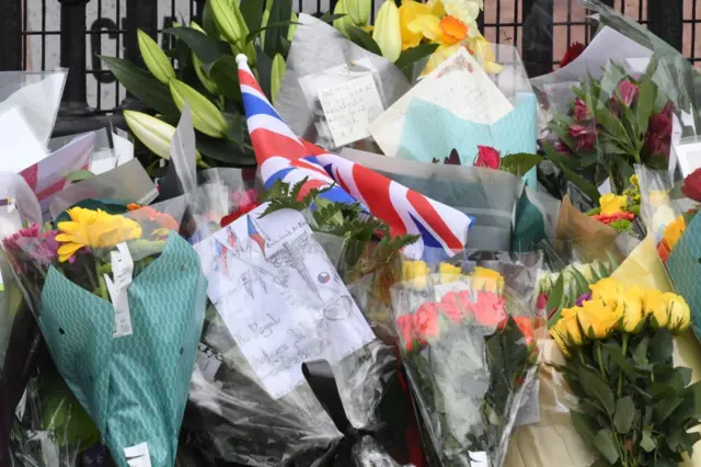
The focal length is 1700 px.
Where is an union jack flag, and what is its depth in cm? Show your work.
Pixel: (346, 179)
Endpoints: (243, 104), (462, 249)
Span in pixels = √((462 − 243)² + (249 − 104)²) = 263 px
Actual span ≈ 40.7 cm
Distance = focal length × actual span ÷ span in pixels = 1700 × 40.7 ÷ 263 = 263.1 cm
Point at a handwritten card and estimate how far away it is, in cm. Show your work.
Pixel: (280, 297)
Endpoints: (234, 223), (331, 361)
Span in pixels = √((331 − 234)² + (361 − 223)²) = 169 px
Actual span ≈ 23.4 cm
Distance = focal length × actual span ÷ span in pixels = 1700 × 23.4 ÷ 169 = 235.4 cm
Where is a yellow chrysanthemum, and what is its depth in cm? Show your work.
Pixel: (93, 231)
Endpoints: (56, 237), (140, 226)
Span in pixels = √((140 − 56)² + (237 − 226)²) = 85 px
Actual span ≈ 11.3 cm
Distance = focal length × actual span ÷ span in pixels = 1700 × 11.3 ÷ 85 = 226.0 cm
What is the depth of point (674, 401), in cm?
222.8
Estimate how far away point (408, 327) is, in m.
2.277
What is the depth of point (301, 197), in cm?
245.4
